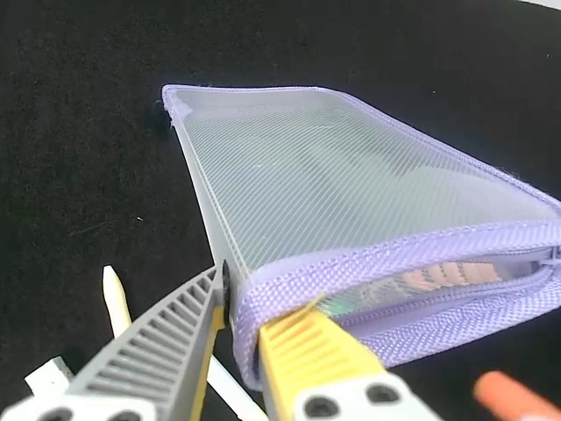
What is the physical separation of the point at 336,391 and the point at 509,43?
413mm

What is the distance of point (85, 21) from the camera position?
328mm

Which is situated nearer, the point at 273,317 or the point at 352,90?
the point at 273,317

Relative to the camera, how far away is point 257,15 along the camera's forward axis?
1.158ft

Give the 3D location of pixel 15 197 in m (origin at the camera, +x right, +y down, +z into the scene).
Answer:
(-0.186, -0.008, 0.280)

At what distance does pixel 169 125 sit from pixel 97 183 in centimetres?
6.9

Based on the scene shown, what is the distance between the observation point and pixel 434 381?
273 mm

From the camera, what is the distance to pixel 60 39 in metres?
0.322

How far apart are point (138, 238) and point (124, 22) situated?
7.35 inches

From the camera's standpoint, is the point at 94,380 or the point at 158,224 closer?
the point at 94,380

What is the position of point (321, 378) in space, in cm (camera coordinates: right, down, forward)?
(0.9, 3.6, 8.4)

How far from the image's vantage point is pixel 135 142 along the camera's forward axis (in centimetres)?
30.3

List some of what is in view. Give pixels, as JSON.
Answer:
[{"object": "pouch", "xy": [351, 192]}]

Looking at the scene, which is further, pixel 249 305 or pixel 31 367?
pixel 31 367

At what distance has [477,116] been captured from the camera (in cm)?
34.7

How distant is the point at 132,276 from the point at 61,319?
0.166ft

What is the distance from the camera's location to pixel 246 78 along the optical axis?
332 millimetres

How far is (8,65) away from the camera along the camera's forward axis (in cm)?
31.0
